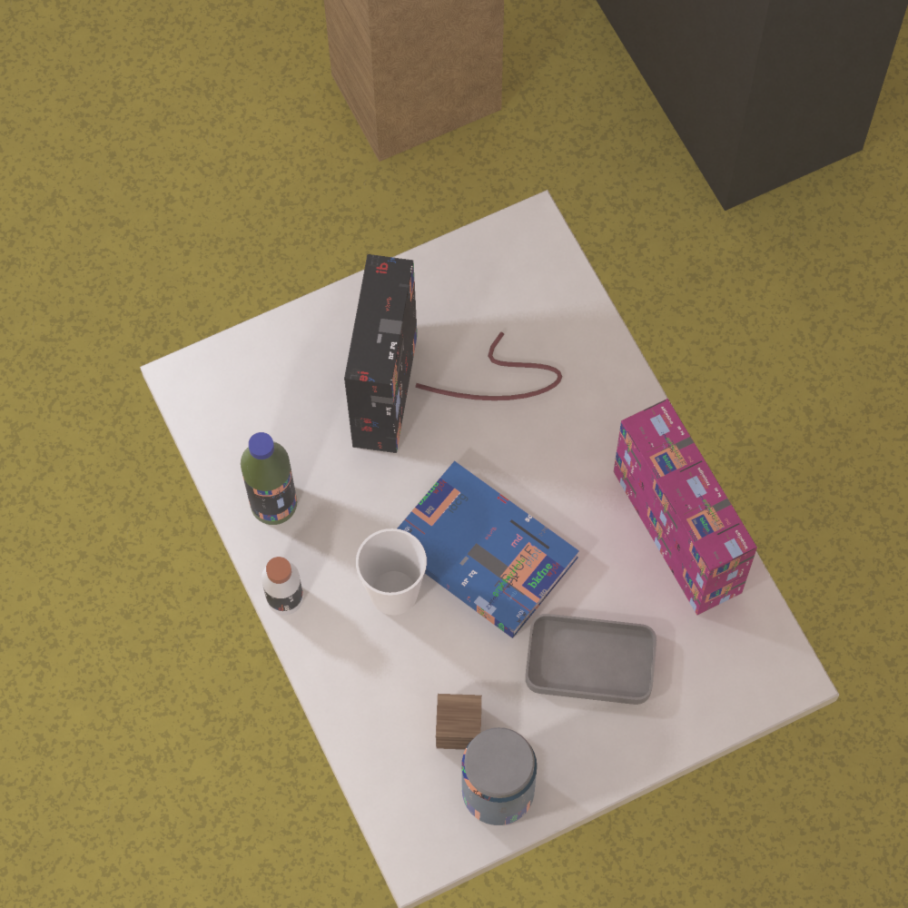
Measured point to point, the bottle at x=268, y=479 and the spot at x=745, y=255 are 5ft apart.
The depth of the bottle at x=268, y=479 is 9ft.
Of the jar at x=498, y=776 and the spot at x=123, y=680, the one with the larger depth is the spot at x=123, y=680.
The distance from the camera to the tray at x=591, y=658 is 9ft.
